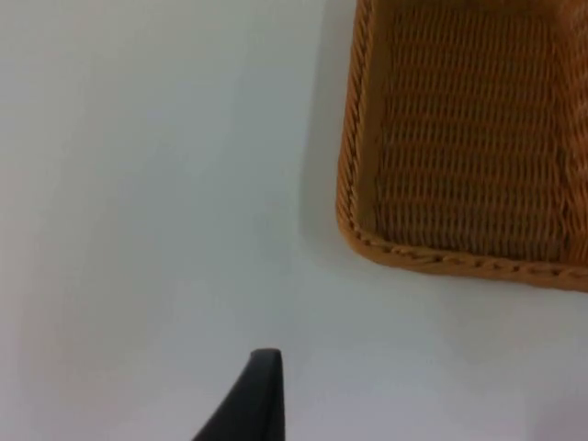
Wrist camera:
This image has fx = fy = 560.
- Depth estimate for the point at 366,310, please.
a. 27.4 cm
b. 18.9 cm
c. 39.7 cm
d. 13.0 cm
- c.
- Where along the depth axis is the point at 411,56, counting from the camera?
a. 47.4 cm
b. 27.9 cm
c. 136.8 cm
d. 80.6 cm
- a.
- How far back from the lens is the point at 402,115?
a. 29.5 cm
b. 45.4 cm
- b.
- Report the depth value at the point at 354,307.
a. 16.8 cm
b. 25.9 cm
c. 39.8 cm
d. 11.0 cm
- c.
